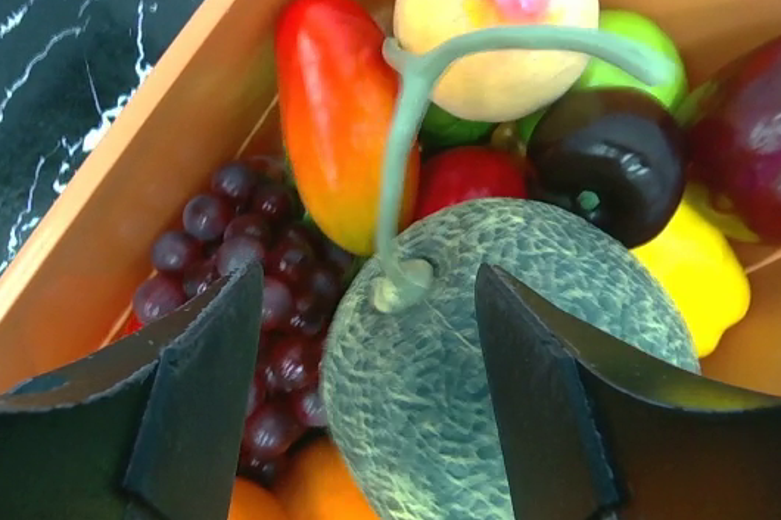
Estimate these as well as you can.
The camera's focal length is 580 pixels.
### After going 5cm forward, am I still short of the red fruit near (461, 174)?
Yes

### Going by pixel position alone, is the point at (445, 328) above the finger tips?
No

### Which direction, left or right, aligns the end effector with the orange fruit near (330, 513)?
Left

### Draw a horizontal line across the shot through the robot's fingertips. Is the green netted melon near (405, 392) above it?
No

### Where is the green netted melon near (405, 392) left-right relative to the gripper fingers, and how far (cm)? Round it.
Right by 1cm

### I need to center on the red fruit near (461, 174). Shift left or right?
Right

